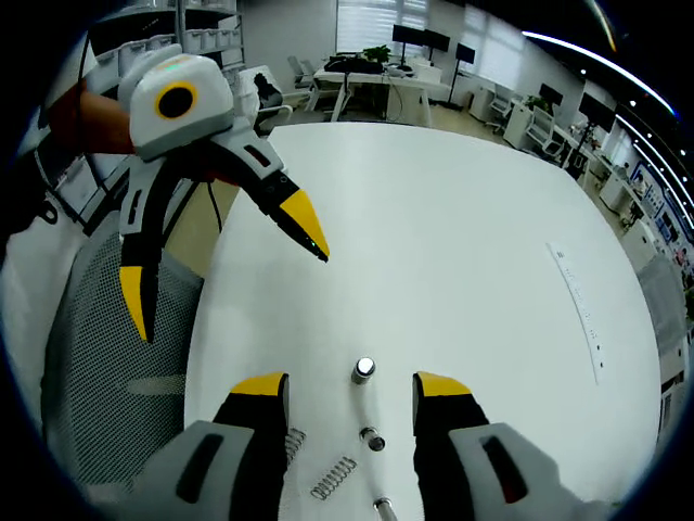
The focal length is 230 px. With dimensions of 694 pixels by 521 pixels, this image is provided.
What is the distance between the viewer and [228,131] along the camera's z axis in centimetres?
13.1

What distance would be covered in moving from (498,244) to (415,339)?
0.217 metres

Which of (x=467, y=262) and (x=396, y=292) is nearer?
(x=396, y=292)

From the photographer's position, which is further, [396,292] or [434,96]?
[434,96]

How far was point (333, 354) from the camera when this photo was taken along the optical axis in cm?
21.6

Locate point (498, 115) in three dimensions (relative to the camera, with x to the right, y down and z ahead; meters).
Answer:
(2.622, -2.742, 2.756)

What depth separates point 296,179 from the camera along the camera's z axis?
0.383 meters

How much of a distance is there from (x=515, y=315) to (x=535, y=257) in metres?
0.140

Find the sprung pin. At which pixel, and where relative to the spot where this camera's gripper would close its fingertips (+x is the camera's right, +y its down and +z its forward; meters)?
(364, 370), offset (0.006, 0.012, 0.028)

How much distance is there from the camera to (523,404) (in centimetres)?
17.3

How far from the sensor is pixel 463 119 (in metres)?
2.993

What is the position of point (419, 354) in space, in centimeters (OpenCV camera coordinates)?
(7.0, 8.8, 21.7)

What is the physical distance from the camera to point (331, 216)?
32.7cm

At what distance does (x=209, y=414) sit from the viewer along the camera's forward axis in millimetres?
167

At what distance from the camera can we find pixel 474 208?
356 mm

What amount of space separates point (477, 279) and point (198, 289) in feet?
1.225

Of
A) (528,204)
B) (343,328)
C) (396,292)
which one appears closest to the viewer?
(343,328)

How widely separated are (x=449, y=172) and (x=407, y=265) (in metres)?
0.283
